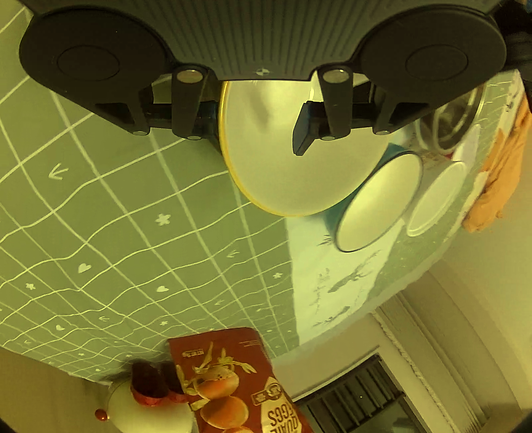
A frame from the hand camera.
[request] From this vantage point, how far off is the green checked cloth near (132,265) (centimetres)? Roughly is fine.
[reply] 23
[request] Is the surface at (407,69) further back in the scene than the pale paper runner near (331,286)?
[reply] No.
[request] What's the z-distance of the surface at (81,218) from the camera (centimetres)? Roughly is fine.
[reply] 17
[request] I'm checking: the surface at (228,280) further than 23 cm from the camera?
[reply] Yes.
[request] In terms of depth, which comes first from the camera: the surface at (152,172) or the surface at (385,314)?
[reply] surface at (152,172)
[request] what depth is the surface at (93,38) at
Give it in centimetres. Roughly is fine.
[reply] 4
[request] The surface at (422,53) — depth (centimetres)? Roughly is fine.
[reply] 4
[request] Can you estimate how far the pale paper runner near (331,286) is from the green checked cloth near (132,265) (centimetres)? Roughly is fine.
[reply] 45
